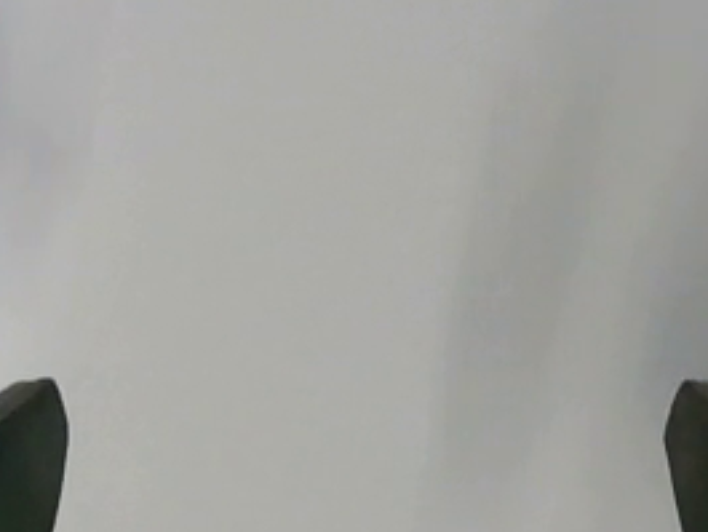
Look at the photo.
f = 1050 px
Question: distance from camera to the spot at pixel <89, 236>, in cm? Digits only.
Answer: 42.8

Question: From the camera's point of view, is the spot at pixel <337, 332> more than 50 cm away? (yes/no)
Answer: no

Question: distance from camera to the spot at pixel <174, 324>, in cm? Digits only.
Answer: 38.7

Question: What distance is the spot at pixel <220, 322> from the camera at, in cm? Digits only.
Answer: 37.2

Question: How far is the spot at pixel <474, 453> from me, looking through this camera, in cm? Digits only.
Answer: 29.6

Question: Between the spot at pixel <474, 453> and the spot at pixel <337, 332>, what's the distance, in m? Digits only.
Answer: 0.066

